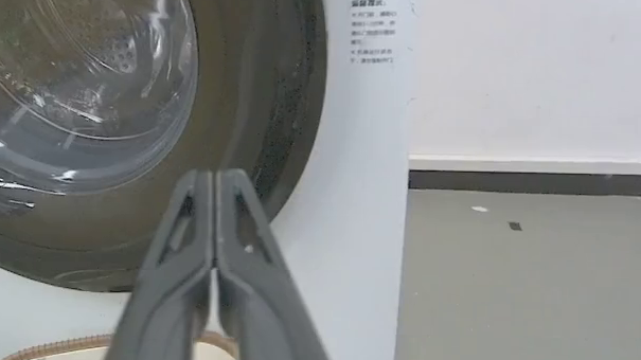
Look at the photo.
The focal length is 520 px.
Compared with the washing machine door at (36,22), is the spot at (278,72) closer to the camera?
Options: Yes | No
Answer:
Yes
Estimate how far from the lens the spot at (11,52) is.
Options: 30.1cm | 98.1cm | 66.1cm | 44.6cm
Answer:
44.6cm
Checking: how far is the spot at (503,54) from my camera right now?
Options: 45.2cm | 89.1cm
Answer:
89.1cm
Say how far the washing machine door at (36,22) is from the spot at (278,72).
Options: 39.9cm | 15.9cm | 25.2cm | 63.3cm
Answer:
25.2cm
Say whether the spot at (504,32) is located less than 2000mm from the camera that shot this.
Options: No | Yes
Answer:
Yes
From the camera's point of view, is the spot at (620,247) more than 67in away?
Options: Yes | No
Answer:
No
